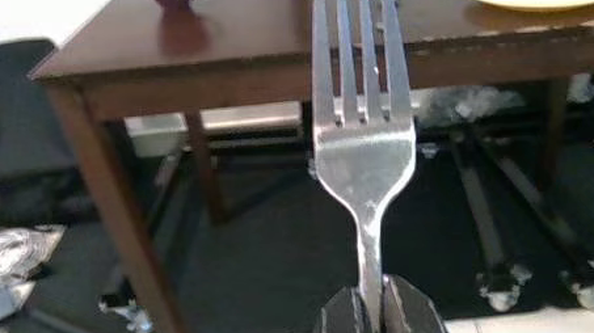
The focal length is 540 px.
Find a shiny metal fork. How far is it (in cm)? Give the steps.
Location: (365, 150)
Opposite edges: (314, 149), (414, 147)
Span in pixels = sqrt((414 - 314)**2 + (149 - 147)**2) = 100 px
True span ~ 2.3 cm
Distance from the camera = focal length * true span / span in pixels = 540 * 2.3 / 100 = 12.4 cm
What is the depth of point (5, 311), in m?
1.171
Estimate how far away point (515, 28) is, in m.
0.612
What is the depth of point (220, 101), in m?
0.651
